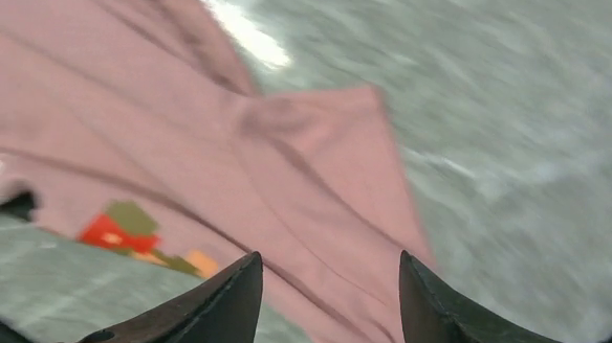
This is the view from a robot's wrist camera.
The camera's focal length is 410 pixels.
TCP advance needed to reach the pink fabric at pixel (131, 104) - 0.17 metres
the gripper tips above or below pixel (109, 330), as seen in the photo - above
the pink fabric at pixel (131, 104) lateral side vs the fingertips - left
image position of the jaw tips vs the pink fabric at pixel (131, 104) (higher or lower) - lower
